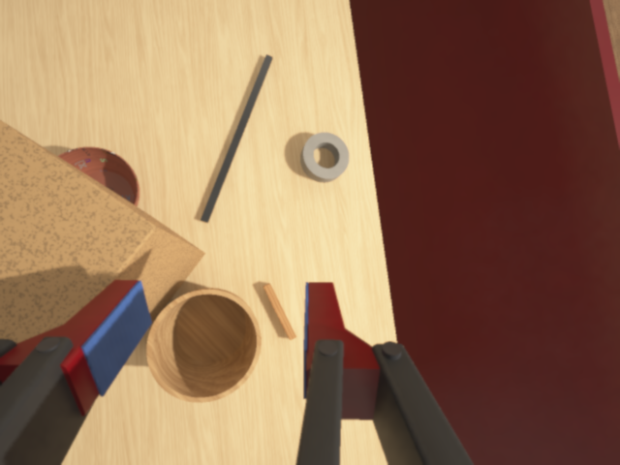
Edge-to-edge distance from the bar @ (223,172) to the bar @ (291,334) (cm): 9.4cm
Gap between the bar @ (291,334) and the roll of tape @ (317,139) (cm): 13.5cm
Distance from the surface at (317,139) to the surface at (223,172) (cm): 11.6cm
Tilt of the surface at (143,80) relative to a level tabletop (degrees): 0°
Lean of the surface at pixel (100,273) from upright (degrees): 90°
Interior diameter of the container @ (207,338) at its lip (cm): 8.4cm
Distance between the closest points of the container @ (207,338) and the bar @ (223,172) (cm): 7.3cm
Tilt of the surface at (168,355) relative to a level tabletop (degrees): 86°
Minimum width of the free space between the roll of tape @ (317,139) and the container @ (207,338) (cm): 16.2cm
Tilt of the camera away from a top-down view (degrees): 15°
